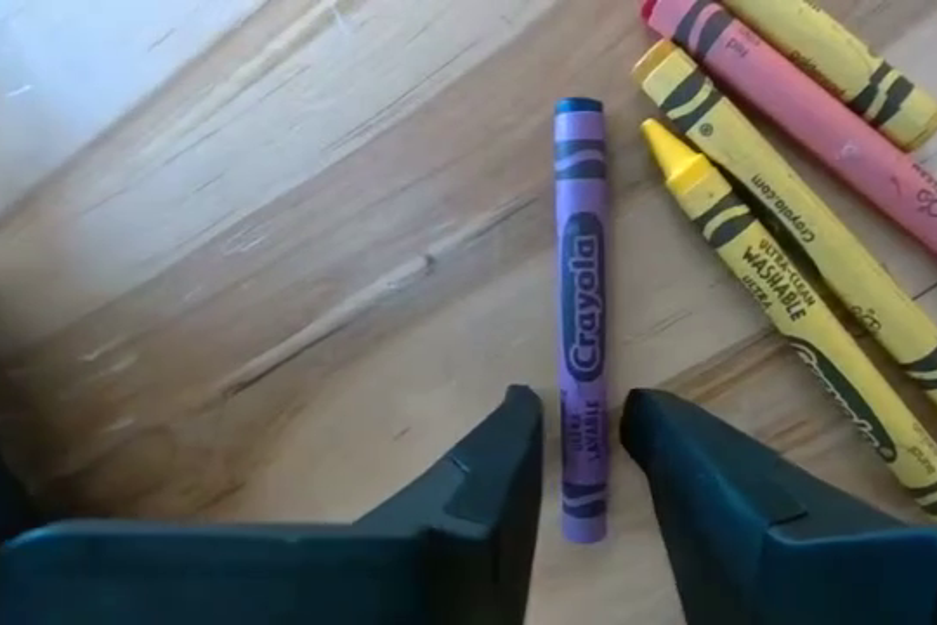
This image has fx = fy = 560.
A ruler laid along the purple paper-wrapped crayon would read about 8cm.
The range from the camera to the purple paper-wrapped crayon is 9cm.
